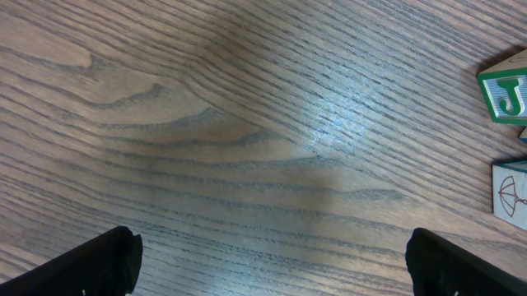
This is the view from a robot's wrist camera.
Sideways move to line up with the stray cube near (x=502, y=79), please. Right: 114 millimeters.
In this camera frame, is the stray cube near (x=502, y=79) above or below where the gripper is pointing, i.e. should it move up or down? Up.
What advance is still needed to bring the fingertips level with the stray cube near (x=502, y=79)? ~57 millimeters.
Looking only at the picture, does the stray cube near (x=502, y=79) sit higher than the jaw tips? Yes.
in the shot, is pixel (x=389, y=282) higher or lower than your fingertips Lower.
